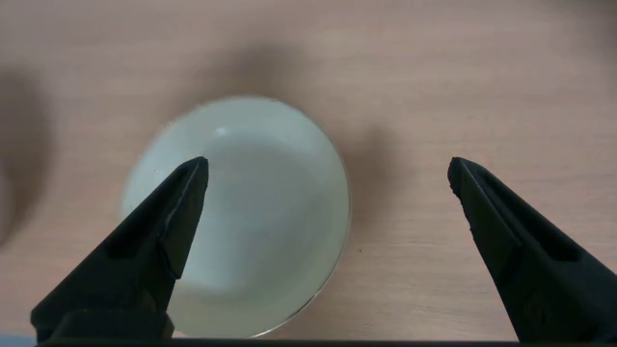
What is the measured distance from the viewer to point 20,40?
355 mm

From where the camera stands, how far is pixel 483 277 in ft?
0.590

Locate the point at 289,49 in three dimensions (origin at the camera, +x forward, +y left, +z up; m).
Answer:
(0.276, 0.016, 0.108)

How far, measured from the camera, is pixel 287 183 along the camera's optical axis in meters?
0.223

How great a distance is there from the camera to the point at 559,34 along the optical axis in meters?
0.237

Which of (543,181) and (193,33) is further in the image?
(193,33)

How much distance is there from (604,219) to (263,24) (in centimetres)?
29.5

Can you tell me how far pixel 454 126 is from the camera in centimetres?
22.0

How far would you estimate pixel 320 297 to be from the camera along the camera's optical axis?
0.190 meters

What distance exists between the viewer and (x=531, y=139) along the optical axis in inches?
8.17

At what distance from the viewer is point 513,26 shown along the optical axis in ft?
0.809

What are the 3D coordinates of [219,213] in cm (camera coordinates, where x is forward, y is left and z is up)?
(22.2, 6.3, -2.9)

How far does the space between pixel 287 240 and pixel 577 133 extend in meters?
0.203

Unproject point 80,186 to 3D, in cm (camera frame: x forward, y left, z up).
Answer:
(25.5, 18.7, -1.1)

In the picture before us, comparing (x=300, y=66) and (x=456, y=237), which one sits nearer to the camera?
(x=456, y=237)

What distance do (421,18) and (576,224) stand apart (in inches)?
7.52

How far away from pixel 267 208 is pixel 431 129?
0.128 m

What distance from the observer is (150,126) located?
0.876ft

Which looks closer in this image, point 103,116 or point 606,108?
point 606,108

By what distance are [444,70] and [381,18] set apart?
77mm

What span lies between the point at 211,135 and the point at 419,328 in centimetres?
18.9
